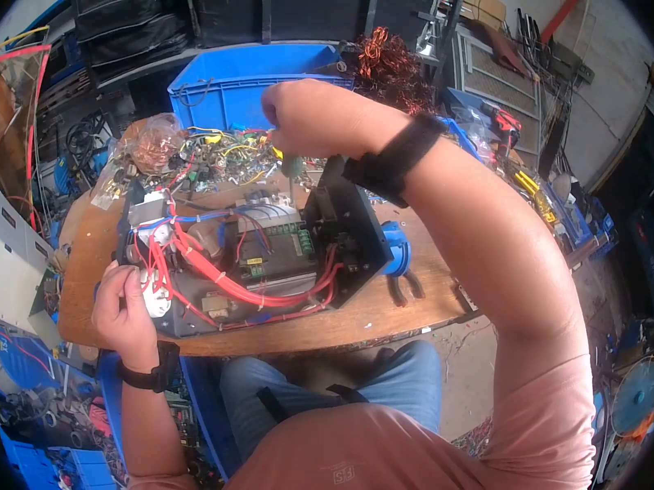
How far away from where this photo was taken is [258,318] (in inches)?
14.94

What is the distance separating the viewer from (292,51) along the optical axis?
0.69m

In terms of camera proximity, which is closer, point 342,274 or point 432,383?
point 342,274

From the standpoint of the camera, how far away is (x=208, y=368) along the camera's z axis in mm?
802

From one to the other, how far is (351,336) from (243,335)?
0.18 meters

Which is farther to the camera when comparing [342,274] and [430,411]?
[430,411]

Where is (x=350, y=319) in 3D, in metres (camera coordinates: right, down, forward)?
(0.042, 0.132, 0.432)

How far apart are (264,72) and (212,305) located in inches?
29.25

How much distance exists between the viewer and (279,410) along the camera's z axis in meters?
0.45

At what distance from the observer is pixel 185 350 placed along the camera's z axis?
0.35 m

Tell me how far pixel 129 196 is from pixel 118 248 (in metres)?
0.08

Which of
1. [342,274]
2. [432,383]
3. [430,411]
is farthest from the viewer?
[432,383]

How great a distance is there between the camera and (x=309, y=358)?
1062 mm

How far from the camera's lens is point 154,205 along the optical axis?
11.64 inches

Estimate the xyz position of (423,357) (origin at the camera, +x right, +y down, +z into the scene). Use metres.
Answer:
(0.258, 0.299, 0.590)

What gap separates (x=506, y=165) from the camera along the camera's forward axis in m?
0.71

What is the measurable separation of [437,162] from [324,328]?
346 mm

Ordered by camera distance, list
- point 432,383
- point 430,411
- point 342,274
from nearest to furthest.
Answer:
point 342,274, point 430,411, point 432,383

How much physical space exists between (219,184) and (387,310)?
46.3cm

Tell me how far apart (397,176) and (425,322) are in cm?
38.0

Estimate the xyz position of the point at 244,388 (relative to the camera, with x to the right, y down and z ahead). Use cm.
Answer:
(-18.6, 33.2, 49.0)

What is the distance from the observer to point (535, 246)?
122 mm
